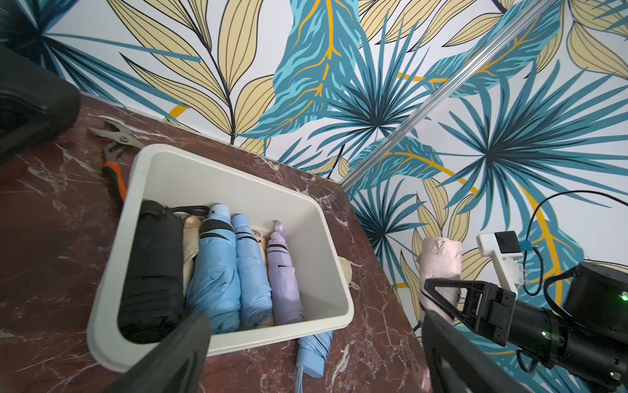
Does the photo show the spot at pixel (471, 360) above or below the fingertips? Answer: The spot at pixel (471, 360) appears below the fingertips in the photo.
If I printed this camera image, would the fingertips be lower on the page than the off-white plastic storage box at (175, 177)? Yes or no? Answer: Yes.
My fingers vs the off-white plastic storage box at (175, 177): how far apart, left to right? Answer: From here, 7.2 in left.
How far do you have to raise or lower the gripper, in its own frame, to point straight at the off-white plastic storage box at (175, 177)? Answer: It's 1.0 in down.
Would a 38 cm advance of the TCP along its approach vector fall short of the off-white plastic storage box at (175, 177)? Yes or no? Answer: No
